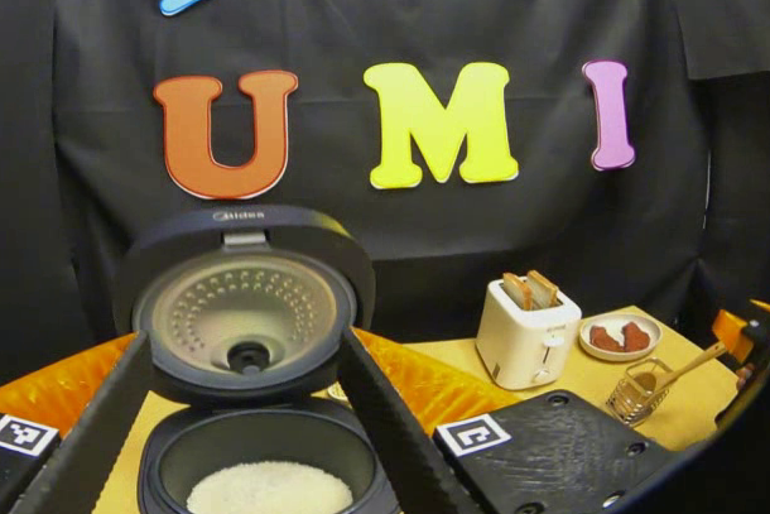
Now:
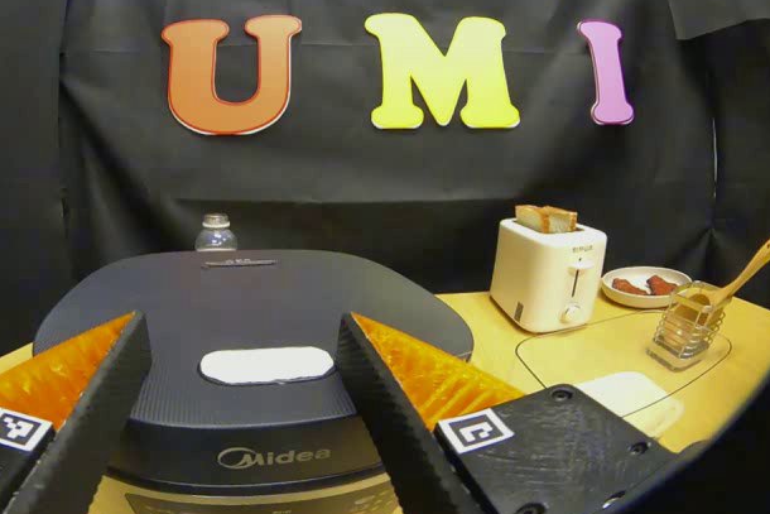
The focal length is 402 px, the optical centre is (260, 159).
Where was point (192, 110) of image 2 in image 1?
[190, 174]
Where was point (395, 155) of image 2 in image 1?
[393, 213]
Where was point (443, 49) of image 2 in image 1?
[444, 101]
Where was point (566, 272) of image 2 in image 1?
[539, 347]
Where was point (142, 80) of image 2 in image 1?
[137, 142]
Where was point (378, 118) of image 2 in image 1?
[376, 178]
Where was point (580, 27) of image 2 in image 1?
[585, 68]
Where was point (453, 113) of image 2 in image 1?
[452, 168]
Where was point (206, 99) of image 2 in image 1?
[204, 162]
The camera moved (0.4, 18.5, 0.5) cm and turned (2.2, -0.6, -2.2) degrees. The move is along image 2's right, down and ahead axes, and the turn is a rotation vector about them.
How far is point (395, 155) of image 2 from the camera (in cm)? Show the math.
In image 1: (393, 213)
Lens distortion: too large to triangulate
Depth by eye ≈ 81.1 cm
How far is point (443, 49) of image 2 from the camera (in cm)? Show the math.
In image 1: (444, 101)
Lens distortion: too large to triangulate
Depth by eye ≈ 81.6 cm
